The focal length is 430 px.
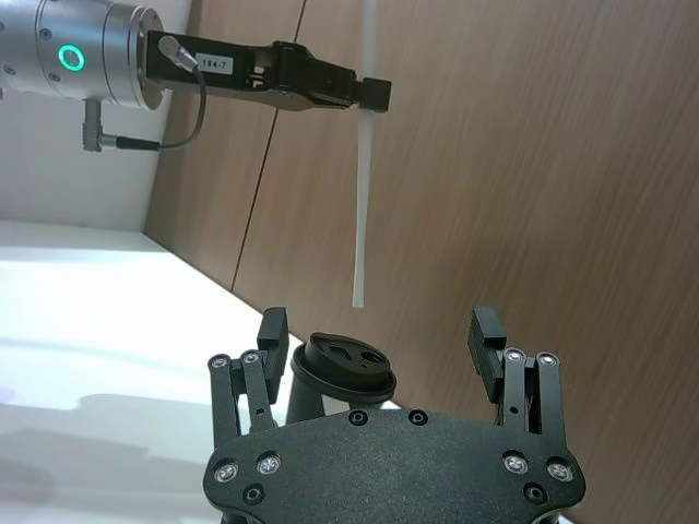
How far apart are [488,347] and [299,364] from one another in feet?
0.683

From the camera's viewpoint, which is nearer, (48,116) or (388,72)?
(388,72)

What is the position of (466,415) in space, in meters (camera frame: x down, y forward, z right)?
(0.168, 0.465, 0.126)

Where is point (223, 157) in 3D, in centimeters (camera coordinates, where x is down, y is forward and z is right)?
(-21.0, 86.6, -25.9)

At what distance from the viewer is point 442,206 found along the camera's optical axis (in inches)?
19.76

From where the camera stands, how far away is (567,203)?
417mm

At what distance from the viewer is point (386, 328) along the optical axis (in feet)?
1.768

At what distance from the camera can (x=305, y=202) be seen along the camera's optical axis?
667 mm

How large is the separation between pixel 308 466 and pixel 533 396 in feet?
0.269

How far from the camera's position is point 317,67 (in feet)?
0.809

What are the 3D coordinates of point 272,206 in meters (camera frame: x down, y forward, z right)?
(-0.092, 0.724, -0.133)

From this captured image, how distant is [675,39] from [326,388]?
422 mm

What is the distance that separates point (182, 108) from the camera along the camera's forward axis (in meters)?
1.000

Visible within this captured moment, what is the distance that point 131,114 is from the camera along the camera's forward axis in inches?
40.10

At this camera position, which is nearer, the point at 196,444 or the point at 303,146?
the point at 196,444

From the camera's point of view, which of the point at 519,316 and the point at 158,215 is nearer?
the point at 519,316

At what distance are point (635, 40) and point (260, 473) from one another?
477 mm

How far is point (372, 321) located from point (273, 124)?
40.7 centimetres

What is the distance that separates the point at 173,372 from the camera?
1.517 feet

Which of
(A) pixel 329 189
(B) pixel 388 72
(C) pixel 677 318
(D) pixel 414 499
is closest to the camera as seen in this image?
(D) pixel 414 499

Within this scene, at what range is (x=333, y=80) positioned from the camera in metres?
0.257

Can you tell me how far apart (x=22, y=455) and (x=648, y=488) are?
489 millimetres

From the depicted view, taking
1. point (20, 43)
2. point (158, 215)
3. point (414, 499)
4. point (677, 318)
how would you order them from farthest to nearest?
point (158, 215)
point (677, 318)
point (20, 43)
point (414, 499)
